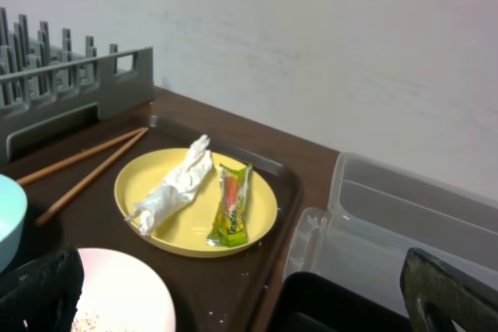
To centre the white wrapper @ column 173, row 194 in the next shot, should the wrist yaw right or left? Left.
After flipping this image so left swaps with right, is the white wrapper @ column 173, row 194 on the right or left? Right.
